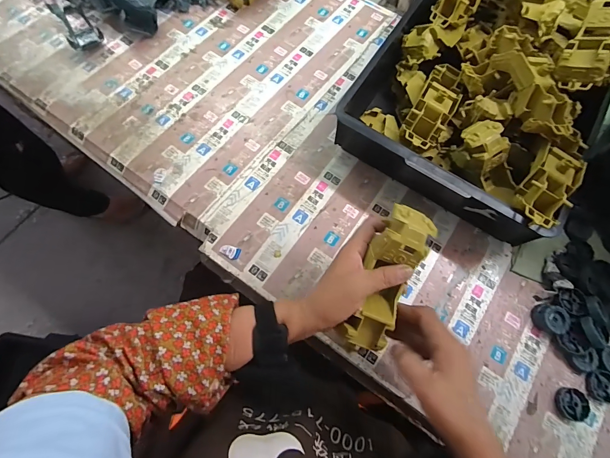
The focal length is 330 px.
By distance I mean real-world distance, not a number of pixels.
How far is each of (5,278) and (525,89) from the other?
5.172ft

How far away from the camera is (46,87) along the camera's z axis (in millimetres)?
604

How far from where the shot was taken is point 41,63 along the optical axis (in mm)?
626

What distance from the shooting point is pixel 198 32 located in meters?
0.642

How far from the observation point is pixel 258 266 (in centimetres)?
49.9

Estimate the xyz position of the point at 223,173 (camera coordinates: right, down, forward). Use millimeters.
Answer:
(-130, -91, 541)

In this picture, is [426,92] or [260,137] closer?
[426,92]

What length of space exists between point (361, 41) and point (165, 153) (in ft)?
1.365

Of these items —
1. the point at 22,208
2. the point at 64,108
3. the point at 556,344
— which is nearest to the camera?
the point at 556,344

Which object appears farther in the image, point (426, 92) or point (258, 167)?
point (258, 167)

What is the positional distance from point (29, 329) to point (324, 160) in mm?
1196

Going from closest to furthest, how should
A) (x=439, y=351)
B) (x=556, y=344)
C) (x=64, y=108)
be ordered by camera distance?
(x=439, y=351) < (x=556, y=344) < (x=64, y=108)

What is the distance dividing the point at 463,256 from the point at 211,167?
419 millimetres

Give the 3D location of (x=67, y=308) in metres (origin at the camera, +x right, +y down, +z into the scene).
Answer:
(-0.803, 0.265, 1.207)

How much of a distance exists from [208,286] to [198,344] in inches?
17.75

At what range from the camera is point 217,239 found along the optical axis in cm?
51.0

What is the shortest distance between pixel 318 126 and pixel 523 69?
1.015 ft

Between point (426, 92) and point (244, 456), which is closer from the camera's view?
point (244, 456)

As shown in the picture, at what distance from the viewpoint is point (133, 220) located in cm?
126.4

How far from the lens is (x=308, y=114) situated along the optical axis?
1.879ft

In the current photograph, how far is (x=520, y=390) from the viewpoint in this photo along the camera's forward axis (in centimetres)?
44.6

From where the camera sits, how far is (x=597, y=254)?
47.5 cm

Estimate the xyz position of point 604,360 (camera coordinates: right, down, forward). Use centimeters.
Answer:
(40.6, 17.7, 44.0)
